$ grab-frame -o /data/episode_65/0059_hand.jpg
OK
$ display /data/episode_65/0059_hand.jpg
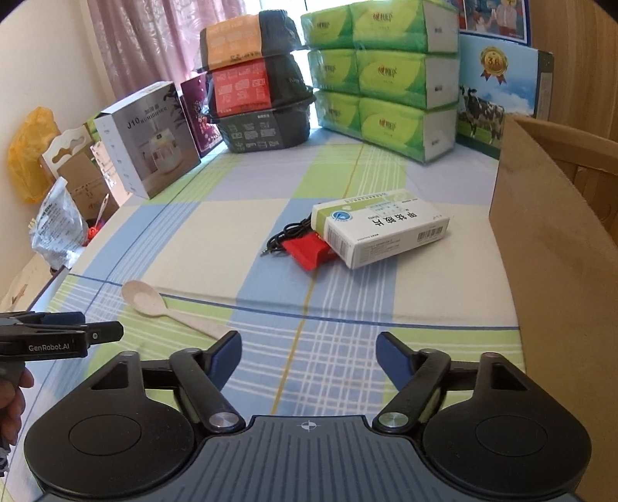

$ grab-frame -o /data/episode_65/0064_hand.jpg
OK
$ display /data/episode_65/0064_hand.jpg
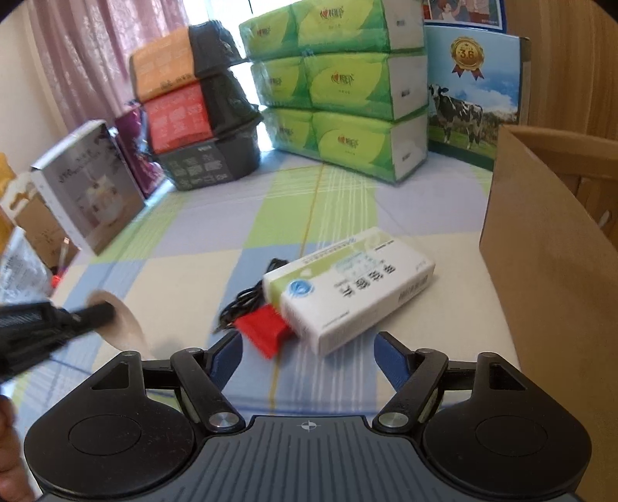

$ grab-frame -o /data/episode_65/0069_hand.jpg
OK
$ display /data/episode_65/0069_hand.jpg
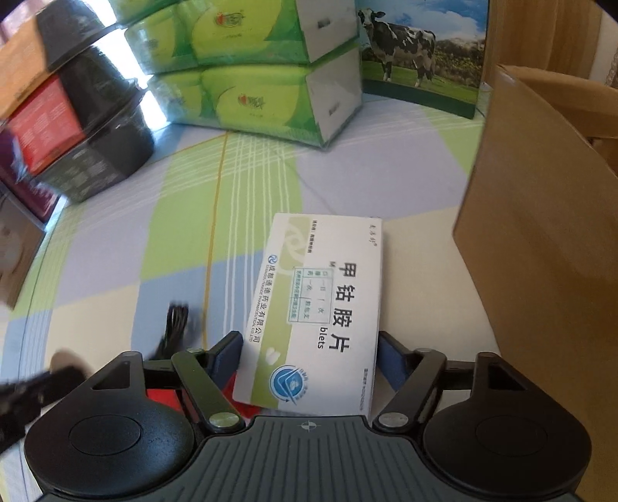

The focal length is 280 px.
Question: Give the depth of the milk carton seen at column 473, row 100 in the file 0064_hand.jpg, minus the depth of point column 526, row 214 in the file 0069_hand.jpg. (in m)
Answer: 0.187m

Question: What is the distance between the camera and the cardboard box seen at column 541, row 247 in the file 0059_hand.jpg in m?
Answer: Approx. 0.156m

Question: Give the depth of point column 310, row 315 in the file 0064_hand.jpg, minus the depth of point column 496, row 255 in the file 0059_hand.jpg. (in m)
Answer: -0.068m

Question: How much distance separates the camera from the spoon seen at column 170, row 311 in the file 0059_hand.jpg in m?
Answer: Approx. 0.272m

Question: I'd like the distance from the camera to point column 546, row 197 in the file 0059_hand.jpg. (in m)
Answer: Approx. 0.142m

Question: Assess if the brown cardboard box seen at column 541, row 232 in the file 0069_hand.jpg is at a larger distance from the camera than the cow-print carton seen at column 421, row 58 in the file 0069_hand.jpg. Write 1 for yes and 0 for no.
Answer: 0

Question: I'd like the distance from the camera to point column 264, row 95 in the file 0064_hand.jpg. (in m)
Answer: Approx. 0.406m

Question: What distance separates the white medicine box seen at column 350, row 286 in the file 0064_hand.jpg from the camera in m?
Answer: Approx. 0.201m

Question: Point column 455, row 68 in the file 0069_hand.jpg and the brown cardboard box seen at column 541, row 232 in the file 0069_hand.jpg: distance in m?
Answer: Approx. 0.221m

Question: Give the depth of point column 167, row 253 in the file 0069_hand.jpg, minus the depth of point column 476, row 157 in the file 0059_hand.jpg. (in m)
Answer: -0.159m

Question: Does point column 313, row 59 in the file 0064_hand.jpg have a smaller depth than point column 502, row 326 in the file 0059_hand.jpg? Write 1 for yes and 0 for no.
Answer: 0

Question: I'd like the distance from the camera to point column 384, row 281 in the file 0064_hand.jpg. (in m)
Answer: Approx. 0.205m

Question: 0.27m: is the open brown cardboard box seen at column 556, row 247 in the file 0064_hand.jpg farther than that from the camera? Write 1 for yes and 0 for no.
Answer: 0

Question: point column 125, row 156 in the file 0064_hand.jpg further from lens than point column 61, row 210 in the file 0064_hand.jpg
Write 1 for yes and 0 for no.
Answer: 1

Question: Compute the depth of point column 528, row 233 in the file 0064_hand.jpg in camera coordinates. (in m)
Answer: Approx. 0.148m

